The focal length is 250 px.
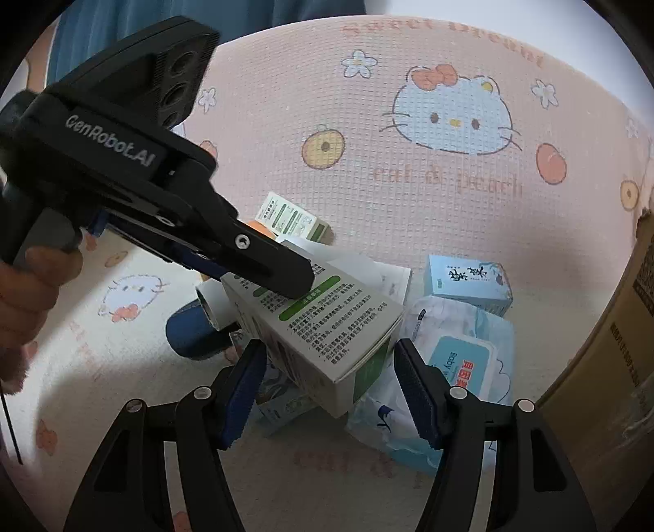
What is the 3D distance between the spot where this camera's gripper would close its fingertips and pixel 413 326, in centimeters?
9.2

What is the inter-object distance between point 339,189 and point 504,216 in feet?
0.826

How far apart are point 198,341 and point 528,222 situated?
1.498 feet

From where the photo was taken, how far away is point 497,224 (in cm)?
29.4

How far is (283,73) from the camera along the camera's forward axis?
1.059ft

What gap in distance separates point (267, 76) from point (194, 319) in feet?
1.333

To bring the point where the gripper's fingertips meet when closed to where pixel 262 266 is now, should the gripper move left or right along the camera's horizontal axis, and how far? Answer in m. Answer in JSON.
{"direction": "left", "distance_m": 0.027}

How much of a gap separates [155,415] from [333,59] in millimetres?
468

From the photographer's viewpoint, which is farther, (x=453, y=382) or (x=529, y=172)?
(x=529, y=172)

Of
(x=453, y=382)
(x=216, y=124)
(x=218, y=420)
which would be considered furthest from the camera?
(x=216, y=124)

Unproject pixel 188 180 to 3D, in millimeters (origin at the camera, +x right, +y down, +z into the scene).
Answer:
(-47, -32, 71)

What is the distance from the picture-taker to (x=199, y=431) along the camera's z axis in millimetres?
54

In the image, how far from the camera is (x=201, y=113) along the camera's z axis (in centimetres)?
40.1

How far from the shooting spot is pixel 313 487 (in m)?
0.132

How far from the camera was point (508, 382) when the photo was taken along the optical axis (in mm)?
129

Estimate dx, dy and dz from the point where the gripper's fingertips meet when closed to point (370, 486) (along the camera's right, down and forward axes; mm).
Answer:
(30, 117, 2)

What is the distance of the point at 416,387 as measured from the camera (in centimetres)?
8.2

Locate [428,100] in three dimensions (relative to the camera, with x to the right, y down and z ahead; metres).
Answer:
(0.152, -0.261, 0.287)

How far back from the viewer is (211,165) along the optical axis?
0.251 ft

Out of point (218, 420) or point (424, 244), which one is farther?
point (424, 244)

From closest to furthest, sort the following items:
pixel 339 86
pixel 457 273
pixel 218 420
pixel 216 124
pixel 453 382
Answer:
pixel 218 420 < pixel 453 382 < pixel 457 273 < pixel 339 86 < pixel 216 124

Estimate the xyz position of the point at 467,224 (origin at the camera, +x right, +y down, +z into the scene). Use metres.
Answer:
(0.196, -0.070, 0.308)

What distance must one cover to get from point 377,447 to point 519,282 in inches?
12.04

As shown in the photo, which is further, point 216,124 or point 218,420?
point 216,124

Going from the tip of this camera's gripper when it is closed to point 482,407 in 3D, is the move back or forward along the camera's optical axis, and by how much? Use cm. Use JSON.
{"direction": "back", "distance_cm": 6.9}

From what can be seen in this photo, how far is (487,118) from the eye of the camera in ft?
0.873

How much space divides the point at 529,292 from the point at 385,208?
252 millimetres
